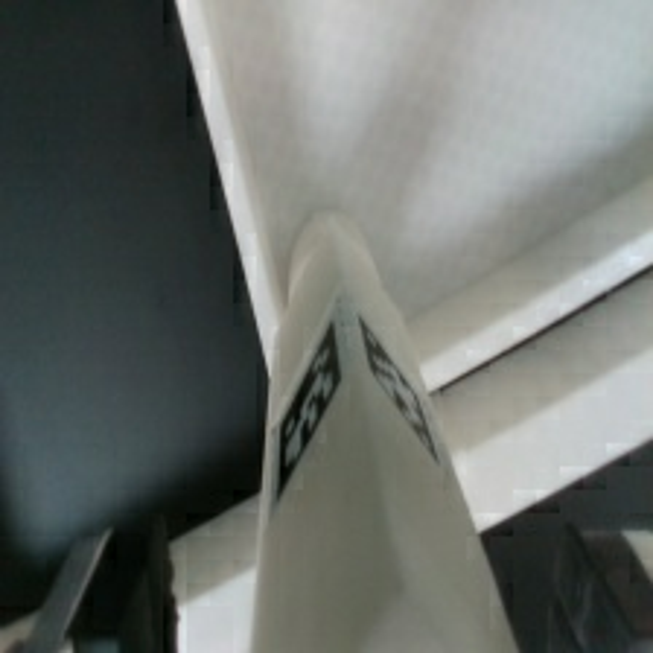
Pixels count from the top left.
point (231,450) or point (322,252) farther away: point (231,450)
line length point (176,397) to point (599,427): 6.4 inches
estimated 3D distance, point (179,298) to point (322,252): 3.3 inches
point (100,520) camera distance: 7.8 inches
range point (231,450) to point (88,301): 2.5 inches
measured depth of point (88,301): 7.1 inches
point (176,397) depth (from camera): 7.5 inches
